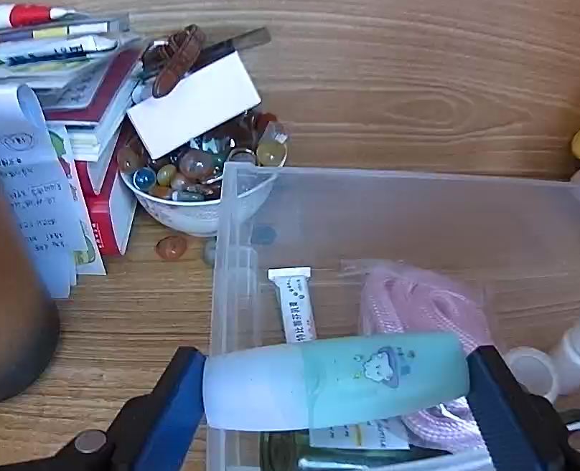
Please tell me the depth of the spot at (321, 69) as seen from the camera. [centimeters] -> 30.8
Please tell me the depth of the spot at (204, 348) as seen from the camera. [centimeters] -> 23.5
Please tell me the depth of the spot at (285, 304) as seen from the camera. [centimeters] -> 24.1
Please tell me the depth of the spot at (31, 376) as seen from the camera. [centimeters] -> 20.1
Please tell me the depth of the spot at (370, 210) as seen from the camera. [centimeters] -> 24.8
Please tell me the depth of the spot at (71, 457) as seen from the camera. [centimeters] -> 6.9
